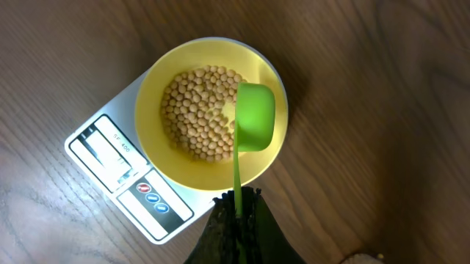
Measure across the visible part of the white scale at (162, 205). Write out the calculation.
Actual span ≈ 15.1 cm
Opposite edges: (102, 108), (195, 219)
Span in pixels = √((195 - 102)² + (219 - 108)²) = 145 px
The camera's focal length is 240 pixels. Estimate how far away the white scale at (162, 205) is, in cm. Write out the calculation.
Distance = focal length × actual span / span in pixels = 240 × 15.1 / 145 = 25.0 cm
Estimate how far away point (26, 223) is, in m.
0.26
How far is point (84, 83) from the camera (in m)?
0.26
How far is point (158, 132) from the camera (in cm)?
20.7
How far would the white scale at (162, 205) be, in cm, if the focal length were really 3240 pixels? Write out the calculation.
Distance = focal length × actual span / span in pixels = 3240 × 15.1 / 145 = 337.4 cm
